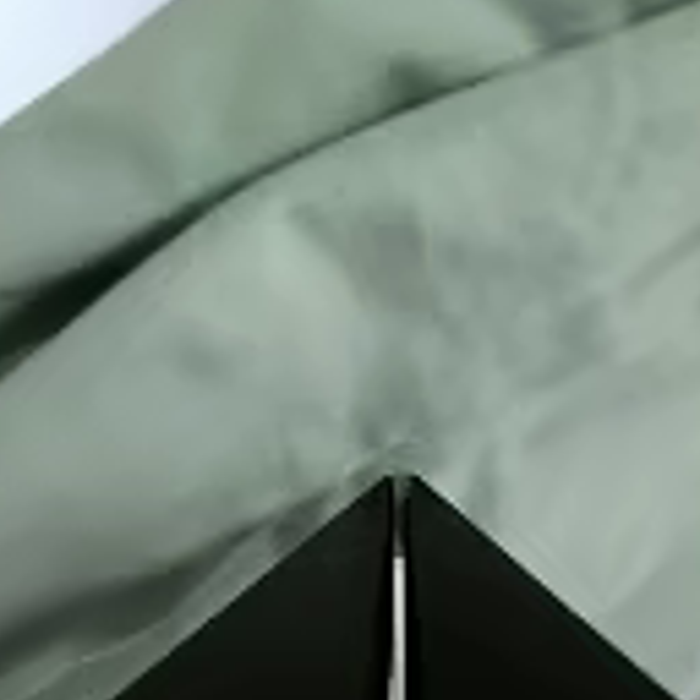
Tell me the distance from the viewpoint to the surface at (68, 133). 19.5 cm
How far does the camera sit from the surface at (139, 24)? 19.7 cm
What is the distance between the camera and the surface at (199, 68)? 20.2 cm
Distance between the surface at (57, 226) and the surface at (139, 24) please 3.3 cm
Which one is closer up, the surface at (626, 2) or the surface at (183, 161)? the surface at (183, 161)
